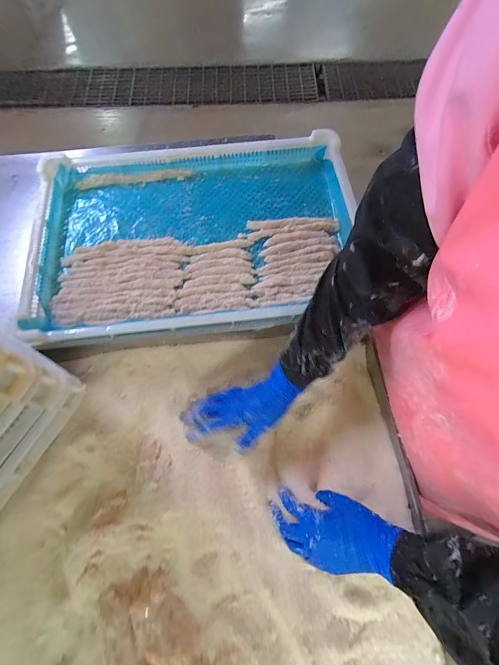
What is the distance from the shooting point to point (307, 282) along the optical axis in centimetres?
54.0

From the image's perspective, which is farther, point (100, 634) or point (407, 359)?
point (100, 634)

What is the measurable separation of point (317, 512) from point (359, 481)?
9.4cm

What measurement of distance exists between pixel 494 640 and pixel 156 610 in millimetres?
377

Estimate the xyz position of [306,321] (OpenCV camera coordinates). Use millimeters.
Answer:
(76, -14, 412)

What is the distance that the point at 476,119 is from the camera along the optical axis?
7.34 inches

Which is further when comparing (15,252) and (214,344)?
(15,252)

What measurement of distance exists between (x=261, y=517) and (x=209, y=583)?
0.349 feet

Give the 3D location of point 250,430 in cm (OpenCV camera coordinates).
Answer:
(0.2, 14.6, 46.0)

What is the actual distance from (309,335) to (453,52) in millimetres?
287

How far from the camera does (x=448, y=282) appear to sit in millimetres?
256

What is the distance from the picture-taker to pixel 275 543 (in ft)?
1.442

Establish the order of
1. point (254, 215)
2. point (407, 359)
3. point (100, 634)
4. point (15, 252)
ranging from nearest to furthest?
point (407, 359)
point (100, 634)
point (254, 215)
point (15, 252)

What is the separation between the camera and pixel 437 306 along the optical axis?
0.886 feet

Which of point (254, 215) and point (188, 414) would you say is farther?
point (254, 215)

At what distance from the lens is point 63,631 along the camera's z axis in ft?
1.325

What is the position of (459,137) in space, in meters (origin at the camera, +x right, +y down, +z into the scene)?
(0.137, -0.127, 0.201)

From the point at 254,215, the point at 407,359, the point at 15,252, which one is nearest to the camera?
the point at 407,359

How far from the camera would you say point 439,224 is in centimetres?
25.5

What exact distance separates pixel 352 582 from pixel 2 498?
19.25 inches

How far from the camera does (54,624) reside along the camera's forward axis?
0.405 m

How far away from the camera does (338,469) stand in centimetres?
47.8

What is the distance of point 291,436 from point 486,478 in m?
0.294
